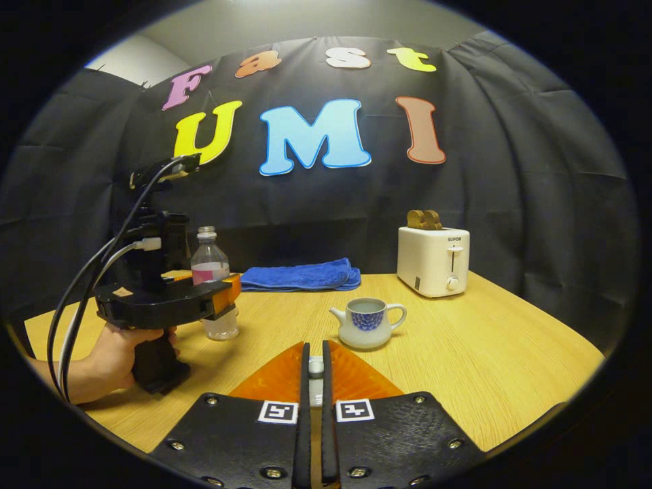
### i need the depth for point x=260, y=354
272 mm.

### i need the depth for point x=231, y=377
210 mm.

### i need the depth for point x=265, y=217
669 mm.

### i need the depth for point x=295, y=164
635 mm.

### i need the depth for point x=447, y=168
628 mm.

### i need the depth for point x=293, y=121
613 mm.

